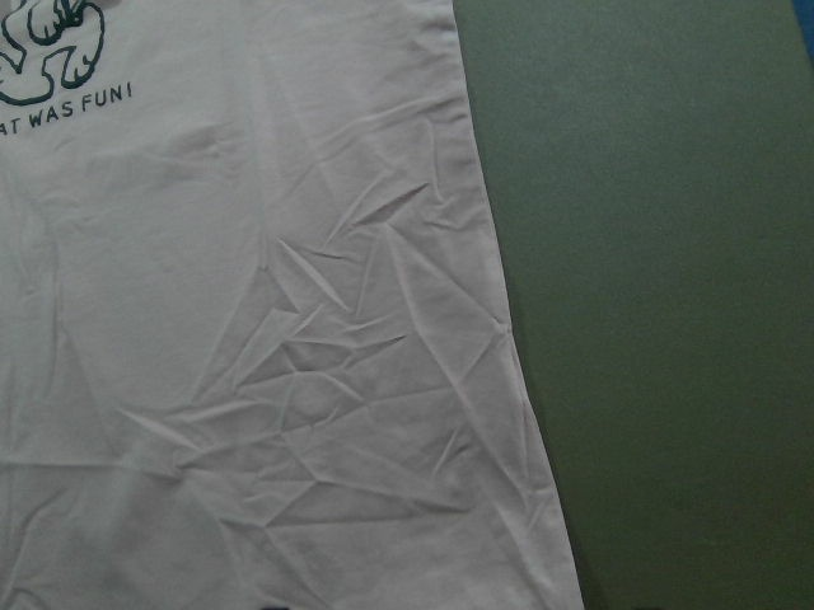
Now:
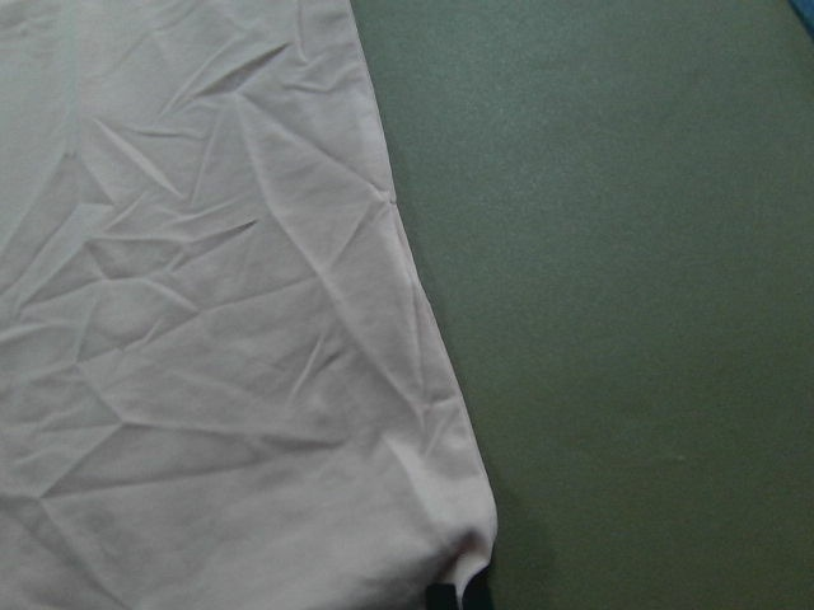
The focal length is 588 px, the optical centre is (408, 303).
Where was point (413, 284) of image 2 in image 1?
[524, 401]
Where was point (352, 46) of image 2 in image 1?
[479, 190]
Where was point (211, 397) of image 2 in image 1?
[377, 468]
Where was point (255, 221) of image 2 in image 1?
[404, 336]
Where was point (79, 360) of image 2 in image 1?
[282, 431]
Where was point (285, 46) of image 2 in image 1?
[425, 185]
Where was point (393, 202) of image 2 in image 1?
[510, 331]
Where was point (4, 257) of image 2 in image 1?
[221, 347]
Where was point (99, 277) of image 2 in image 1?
[293, 370]
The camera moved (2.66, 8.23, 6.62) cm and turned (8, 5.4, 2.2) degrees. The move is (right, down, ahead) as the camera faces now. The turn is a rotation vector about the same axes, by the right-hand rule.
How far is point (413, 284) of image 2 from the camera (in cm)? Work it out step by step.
Same point in image 1: (524, 401)
Lens distortion: small
Corrected for the turn = (524, 401) rotated by (-8, -5.4, -2.2) degrees = (475, 482)
Shift in y = 482 - 284 = 198 px
Pixels from centre = 482 - 303 = 179 px
Depth = (focal length · move down - pixels from centre · move ahead) / shift = (588 · 8.23 - 179 · 6.62) / 198 = (4839.24 - 1184.98) / 198 = 3654.26 / 198 = 18.5 cm
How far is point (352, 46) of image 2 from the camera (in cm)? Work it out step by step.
Same point in image 1: (479, 190)
Lens distortion: small
Corrected for the turn = (479, 190) rotated by (-8, -5.4, -2.2) degrees = (420, 272)
Shift in y = 272 - 46 = 226 px
Pixels from centre = 272 - 303 = -31 px
Depth = (focal length · move down - pixels from centre · move ahead) / shift = (588 · 8.23 - (-31) · 6.62) / 226 = (4839.24 - (-205.22)) / 226 = 5044.46 / 226 = 22.3 cm
